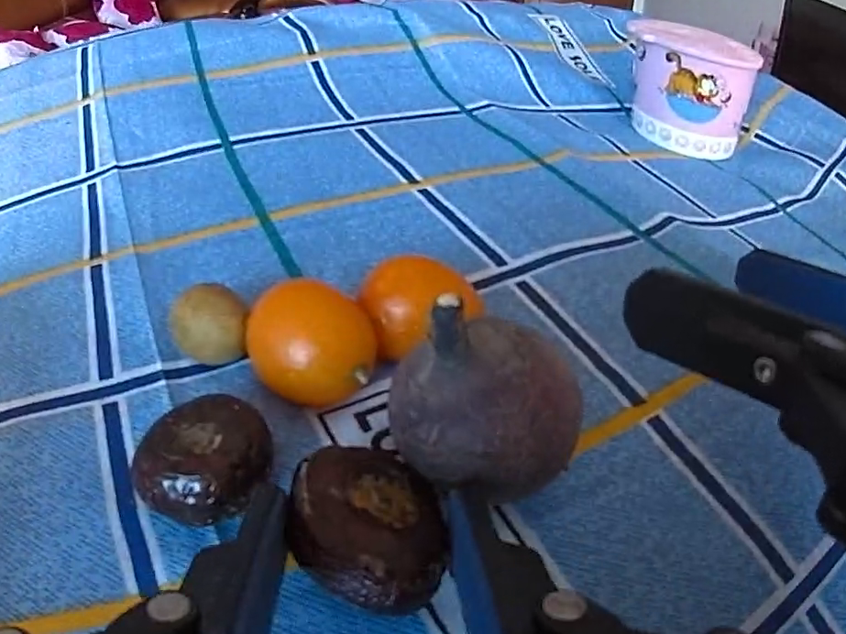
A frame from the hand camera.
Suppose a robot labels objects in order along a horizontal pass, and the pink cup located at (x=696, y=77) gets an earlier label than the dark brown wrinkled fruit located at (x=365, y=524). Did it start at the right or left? right
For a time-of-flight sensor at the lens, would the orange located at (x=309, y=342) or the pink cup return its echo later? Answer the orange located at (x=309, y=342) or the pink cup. the pink cup
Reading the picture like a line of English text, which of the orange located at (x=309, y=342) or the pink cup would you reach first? the orange
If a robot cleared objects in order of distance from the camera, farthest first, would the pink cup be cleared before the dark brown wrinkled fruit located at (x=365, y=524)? yes
